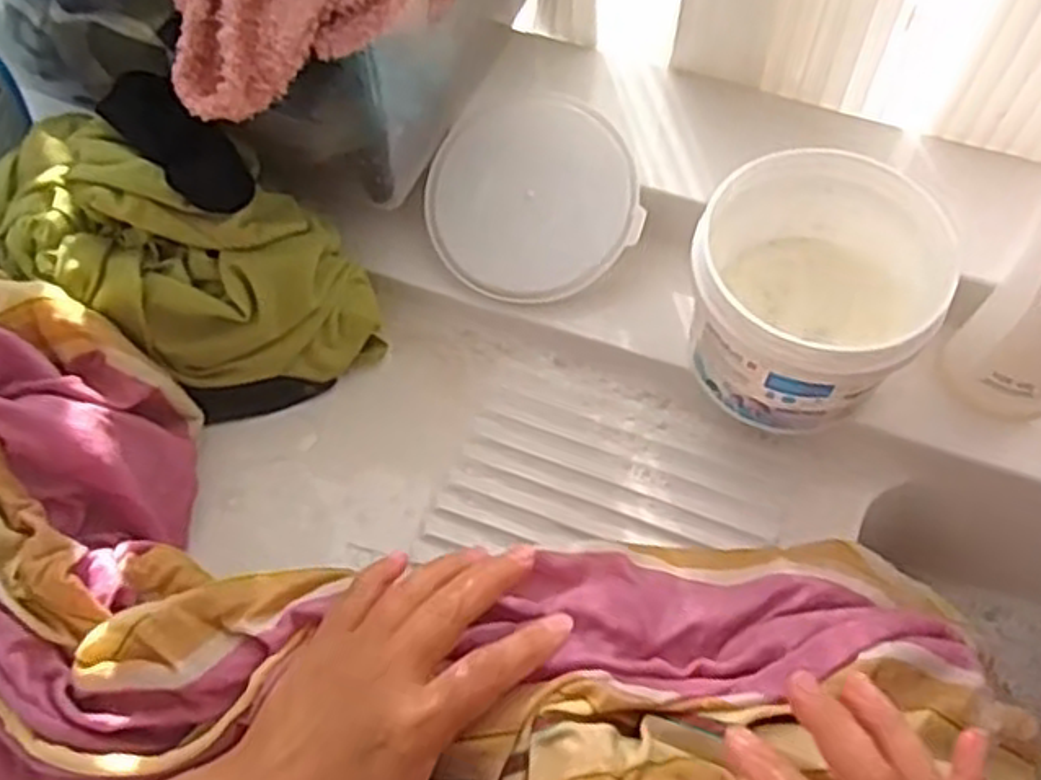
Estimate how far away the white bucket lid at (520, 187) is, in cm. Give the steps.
Edge pixels: (423, 212), (645, 212)
True size ≈ 13.2 cm
Size in the image = 645 − 423 = 222 px
Focal length ≈ 1000 px
Distance from the camera = focal length × true size ÷ size in the image = 1000 × 13.2 ÷ 222 = 59.5 cm
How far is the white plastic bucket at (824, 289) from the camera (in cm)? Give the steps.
Edge pixels: (820, 149), (820, 428)
True size ≈ 14.8 cm
Size in the image = 428 − 149 = 279 px
Distance from the camera = focal length × true size ÷ size in the image = 1000 × 14.8 ÷ 279 = 53.0 cm
